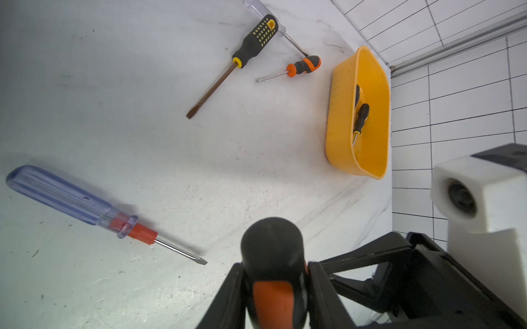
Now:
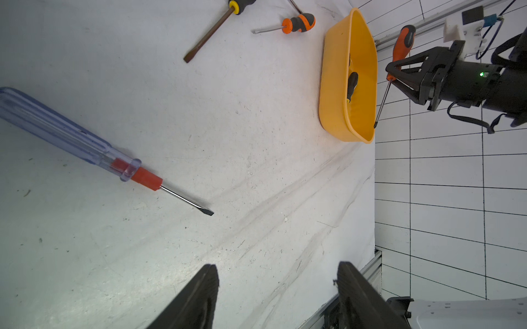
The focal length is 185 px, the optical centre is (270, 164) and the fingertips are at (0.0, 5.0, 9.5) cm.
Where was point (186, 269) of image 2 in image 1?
[177, 320]
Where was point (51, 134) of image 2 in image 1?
[58, 203]
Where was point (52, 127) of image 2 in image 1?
[61, 195]
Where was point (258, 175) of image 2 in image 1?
[257, 218]
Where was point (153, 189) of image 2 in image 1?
[147, 243]
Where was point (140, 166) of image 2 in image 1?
[137, 222]
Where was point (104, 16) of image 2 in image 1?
[116, 89]
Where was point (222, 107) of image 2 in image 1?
[222, 155]
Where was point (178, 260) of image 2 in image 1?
[170, 311]
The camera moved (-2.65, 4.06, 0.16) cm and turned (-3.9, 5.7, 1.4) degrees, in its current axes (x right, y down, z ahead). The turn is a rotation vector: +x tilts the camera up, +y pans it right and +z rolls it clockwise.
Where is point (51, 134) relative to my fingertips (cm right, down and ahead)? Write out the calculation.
Same point in image 1: (58, 203)
Lens distortion: small
Without the rotation = (58, 203) rotated by (3.9, -5.7, -1.4) degrees = (14, 200)
Disparity in y = 200 - 134 = 66 px
Pixels from centre = 200 - 164 = 36 px
Depth = (focal length * move down - pixels from centre * move ahead) / disparity = (185 * 4.06 - 36 * 0.16) / 66 = (751.1 - 5.76) / 66 = 745.34 / 66 = 11.3 cm
Right of the camera = (x - centre x) * depth / focal length = (51 - 270) * 11.3 / 185 = -13.4 cm
Down from the camera = (y - centre y) * depth / focal length = (134 - 164) * 11.3 / 185 = -1.8 cm
Offset = (right, down, depth) - fingertips = (-13.4, -1.8, 11.3) - (0.0, 5.0, 9.5) = (-13.4, -6.8, 1.8) cm
If I closed now, would that point be between the fingertips? no
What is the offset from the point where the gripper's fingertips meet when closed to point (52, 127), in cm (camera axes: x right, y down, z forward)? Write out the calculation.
Same point in image 1: (61, 195)
Lens distortion: small
Without the rotation = (61, 195) rotated by (3.9, -5.7, -1.4) degrees = (17, 191)
Disparity in y = 191 - 127 = 64 px
Pixels from centre = 191 - 164 = 27 px
Depth = (focal length * move down - pixels from centre * move ahead) / disparity = (185 * 4.06 - 27 * 0.16) / 64 = (751.1 - 4.32) / 64 = 746.78 / 64 = 11.7 cm
Right of the camera = (x - centre x) * depth / focal length = (52 - 270) * 11.7 / 185 = -13.8 cm
Down from the camera = (y - centre y) * depth / focal length = (127 - 164) * 11.7 / 185 = -2.3 cm
Offset = (right, down, depth) - fingertips = (-13.8, -2.3, 11.7) - (0.0, 5.0, 9.5) = (-13.8, -7.3, 2.2) cm
If I closed now, would that point be between the fingertips? no
